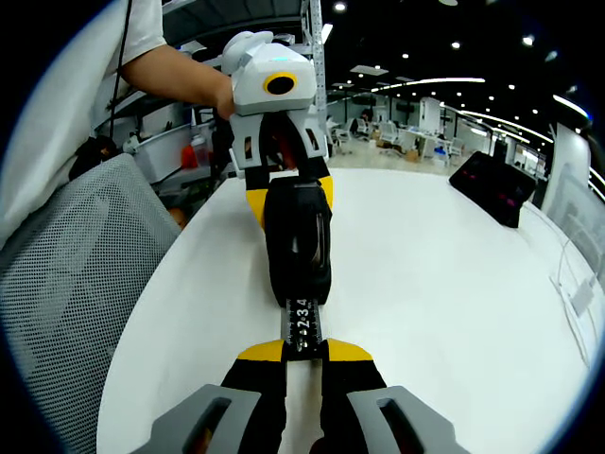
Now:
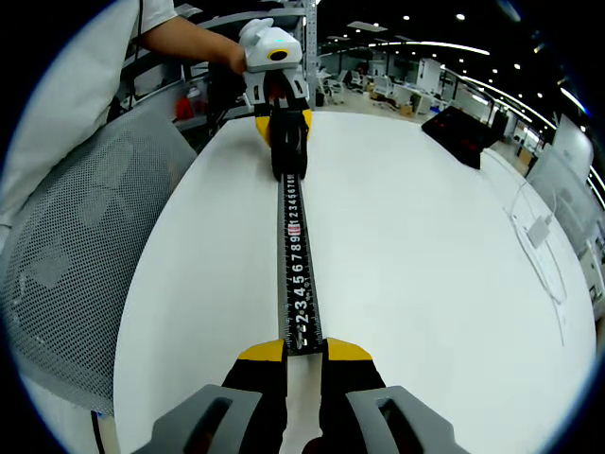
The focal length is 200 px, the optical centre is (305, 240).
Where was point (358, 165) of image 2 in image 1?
[398, 260]
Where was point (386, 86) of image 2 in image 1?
[391, 132]
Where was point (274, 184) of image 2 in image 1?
[274, 310]
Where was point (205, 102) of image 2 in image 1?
[210, 151]
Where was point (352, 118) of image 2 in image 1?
[372, 177]
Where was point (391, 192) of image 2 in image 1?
[447, 308]
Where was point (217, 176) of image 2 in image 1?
[195, 277]
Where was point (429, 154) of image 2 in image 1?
[470, 221]
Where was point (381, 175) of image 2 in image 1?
[430, 276]
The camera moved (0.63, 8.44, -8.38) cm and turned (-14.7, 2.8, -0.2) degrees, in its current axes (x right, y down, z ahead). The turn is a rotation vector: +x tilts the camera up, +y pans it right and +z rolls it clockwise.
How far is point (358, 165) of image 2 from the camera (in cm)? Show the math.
Match in image 1: (398, 260)
Lens distortion: too large to triangulate
Estimated depth ≈ 27.7 cm
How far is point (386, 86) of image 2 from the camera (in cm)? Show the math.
Match in image 1: (391, 132)
Lens distortion: too large to triangulate
Estimated depth ≈ 340.8 cm
